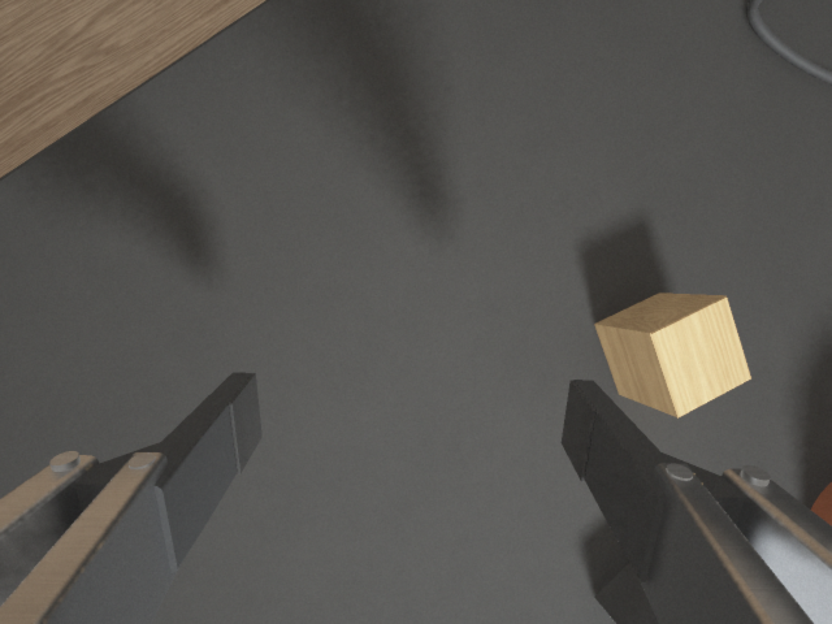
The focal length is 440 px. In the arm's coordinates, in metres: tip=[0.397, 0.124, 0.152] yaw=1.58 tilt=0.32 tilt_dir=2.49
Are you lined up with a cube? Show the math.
Cube: at (674, 351)
Spot straight below the gripper: (385, 368)
Error right in the image ≈ 0.113 m
Error up in the image ≈ 0.013 m
Image right, in the arm's axes = (cos(yaw), sin(yaw)) = (cos(1.58), sin(1.58)) = (-0.009, 1.000)
Image up, in the arm's axes = (-sin(yaw), cos(yaw)) = (-1.000, -0.009)
Move = error right · image right + error up · image up = 0.113 · (-0.009, 1.000) + 0.013 · (-1.000, -0.009) = (-0.014, 0.113) m
Goal = tip + move = (0.397, 0.124) + (-0.014, 0.113) = (0.383, 0.237) m
Length of the move = √((-0.014)² + 0.113²) = 0.114 m
Lined up (within 0.02 m)? 0.114 ≥ 0.02, so no
